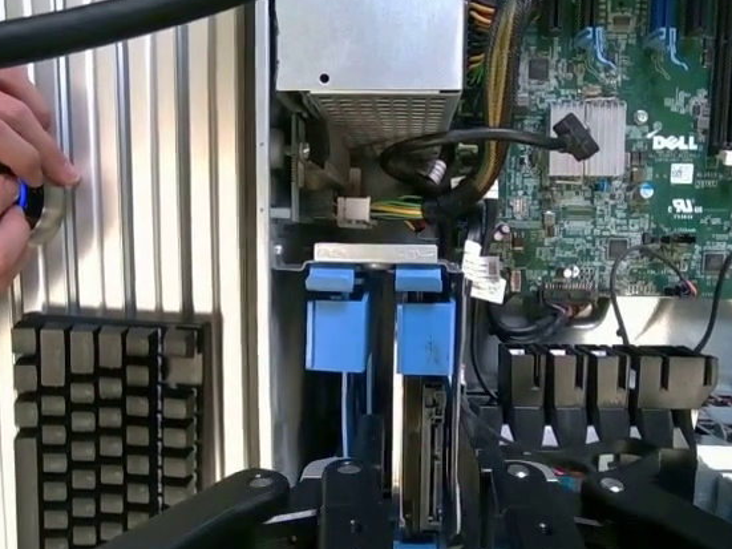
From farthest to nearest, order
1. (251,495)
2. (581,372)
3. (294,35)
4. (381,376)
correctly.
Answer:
1. (581,372)
2. (381,376)
3. (294,35)
4. (251,495)

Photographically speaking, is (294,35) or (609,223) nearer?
(294,35)

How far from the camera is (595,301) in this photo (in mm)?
321

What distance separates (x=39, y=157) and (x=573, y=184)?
32.7cm

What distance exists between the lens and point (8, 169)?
32.6 cm

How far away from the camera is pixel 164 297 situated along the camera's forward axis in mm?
362

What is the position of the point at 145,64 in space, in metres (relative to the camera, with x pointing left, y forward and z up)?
(0.146, 0.350, 0.139)

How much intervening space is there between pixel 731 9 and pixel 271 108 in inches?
11.43

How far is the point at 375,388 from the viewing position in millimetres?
231

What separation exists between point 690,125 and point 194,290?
0.332 m

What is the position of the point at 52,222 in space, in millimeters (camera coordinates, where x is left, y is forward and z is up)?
(212, 358, 35)

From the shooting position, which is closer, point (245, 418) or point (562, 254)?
point (562, 254)

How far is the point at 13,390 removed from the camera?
374mm

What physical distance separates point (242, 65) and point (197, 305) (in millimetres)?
162

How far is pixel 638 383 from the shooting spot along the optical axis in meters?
0.247

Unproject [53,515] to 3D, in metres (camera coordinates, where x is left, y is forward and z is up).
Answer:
(0.205, 0.343, -0.158)

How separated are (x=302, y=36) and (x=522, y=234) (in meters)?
0.195

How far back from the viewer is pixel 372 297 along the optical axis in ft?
0.668

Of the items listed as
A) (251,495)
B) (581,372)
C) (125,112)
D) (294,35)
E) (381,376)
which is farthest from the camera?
(125,112)

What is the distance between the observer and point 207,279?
0.358 meters

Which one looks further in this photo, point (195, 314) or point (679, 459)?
point (195, 314)

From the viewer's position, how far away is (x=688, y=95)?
0.307 meters

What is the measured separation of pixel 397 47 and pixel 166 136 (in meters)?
0.232
